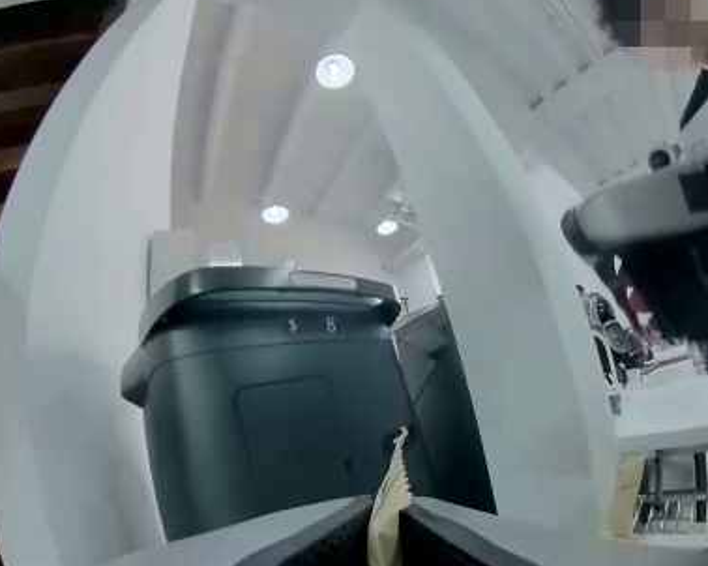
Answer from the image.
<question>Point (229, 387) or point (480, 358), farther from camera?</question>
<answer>Point (480, 358).</answer>
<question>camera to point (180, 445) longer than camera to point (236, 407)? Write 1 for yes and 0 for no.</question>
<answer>0</answer>
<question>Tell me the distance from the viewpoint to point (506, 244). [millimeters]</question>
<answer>Approximately 521 millimetres.</answer>
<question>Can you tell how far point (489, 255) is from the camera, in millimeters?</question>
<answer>Approximately 550 millimetres.</answer>
